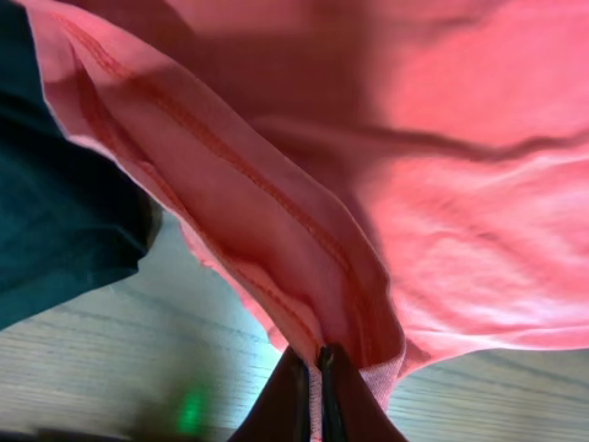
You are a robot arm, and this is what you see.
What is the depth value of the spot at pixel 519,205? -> The spot at pixel 519,205 appears at a camera distance of 17.7 centimetres.
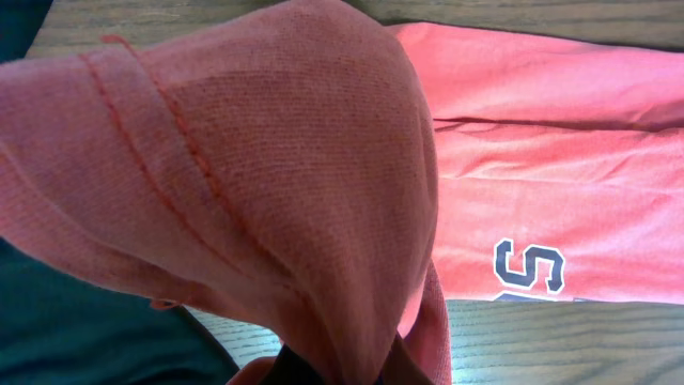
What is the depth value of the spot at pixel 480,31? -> The spot at pixel 480,31 appears at a camera distance of 22.6 centimetres.
